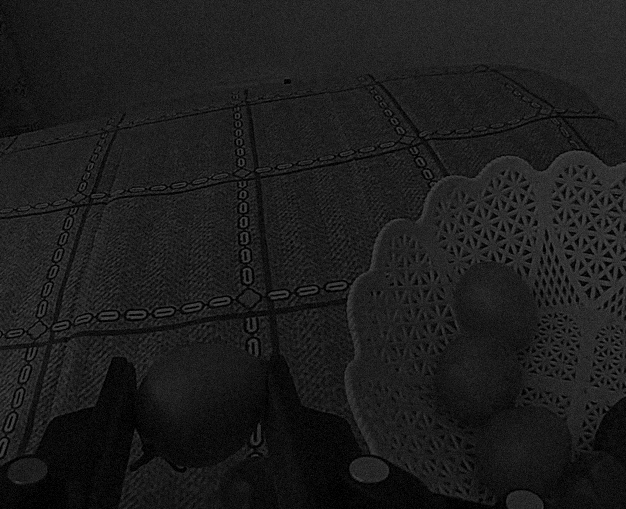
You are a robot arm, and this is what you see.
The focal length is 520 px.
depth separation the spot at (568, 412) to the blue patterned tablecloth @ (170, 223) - 12.9 cm
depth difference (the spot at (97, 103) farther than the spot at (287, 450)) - 100.0 cm
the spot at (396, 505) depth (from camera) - 7.4 cm
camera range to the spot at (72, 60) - 101.6 cm
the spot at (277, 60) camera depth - 108.6 cm
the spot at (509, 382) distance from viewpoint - 19.4 cm
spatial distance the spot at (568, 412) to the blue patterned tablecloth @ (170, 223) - 26.4 cm
